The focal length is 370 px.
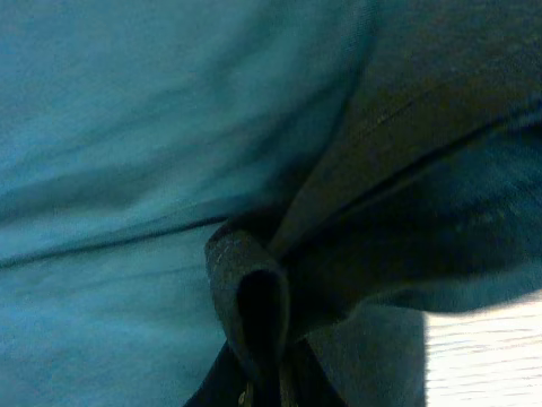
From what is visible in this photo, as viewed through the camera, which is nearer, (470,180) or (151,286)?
(470,180)

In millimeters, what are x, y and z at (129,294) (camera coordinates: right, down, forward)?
(-64, 41, 163)

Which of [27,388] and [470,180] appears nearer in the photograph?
[470,180]

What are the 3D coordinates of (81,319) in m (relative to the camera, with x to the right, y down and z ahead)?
(-0.088, 0.054, 0.167)

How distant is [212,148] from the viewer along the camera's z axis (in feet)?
0.475

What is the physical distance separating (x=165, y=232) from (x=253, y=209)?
4.0cm

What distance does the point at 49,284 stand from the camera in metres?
0.163

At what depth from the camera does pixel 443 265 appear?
147mm

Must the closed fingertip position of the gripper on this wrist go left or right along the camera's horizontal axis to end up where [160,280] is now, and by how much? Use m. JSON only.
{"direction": "left", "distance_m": 0.047}

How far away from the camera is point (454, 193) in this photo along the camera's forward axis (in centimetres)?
14.4

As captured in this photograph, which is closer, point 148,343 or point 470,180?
point 470,180

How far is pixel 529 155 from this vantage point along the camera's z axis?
13.8 centimetres

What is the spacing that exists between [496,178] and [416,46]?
0.192 ft

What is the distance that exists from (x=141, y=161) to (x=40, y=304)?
0.085m

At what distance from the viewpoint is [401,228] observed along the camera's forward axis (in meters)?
0.147

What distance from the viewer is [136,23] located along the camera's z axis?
0.456 ft

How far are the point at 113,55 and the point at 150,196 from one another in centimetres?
5.6

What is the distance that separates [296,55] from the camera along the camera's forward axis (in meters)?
0.135

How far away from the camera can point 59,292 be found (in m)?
0.164

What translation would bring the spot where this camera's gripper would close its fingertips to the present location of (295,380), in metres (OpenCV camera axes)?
(0.006, -0.005, -0.034)

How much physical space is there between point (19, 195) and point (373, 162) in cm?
14.6

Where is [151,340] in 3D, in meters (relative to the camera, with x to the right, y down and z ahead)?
(-0.055, 0.064, 0.168)

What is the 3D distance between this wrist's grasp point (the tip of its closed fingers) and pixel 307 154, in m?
0.075

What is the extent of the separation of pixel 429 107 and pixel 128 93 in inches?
4.49

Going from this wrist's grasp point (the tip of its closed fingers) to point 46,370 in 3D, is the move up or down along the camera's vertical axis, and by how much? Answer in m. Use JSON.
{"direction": "down", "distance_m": 0.047}
